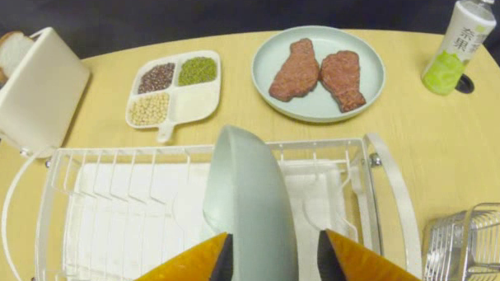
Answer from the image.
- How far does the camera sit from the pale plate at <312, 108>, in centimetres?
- 39.0 cm from the camera.
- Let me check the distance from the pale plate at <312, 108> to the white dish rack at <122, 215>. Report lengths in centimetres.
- 32.5 cm or so.
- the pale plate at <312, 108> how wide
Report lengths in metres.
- Approximately 0.217 m.
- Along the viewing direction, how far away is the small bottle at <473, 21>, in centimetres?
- Roughly 24.7 cm from the viewpoint.
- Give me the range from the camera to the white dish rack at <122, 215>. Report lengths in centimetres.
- I'd say 29.7 cm.
